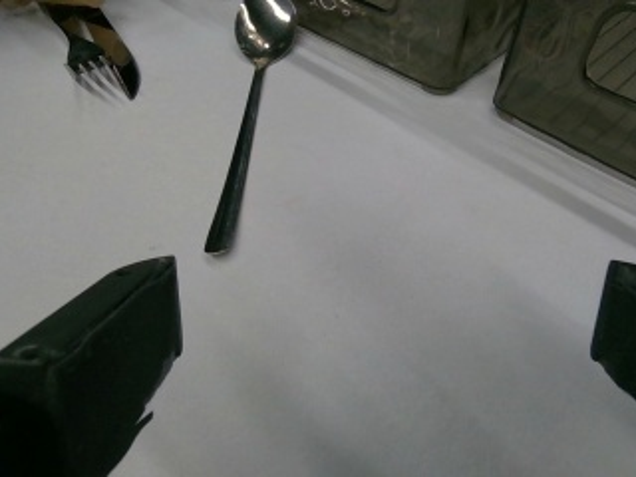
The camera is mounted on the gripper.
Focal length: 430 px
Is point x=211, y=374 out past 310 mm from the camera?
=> No
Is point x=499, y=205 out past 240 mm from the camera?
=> No
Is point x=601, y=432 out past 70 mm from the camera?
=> Yes
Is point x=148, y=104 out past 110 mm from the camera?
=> Yes
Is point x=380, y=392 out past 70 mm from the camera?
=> Yes
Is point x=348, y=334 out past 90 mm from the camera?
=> Yes
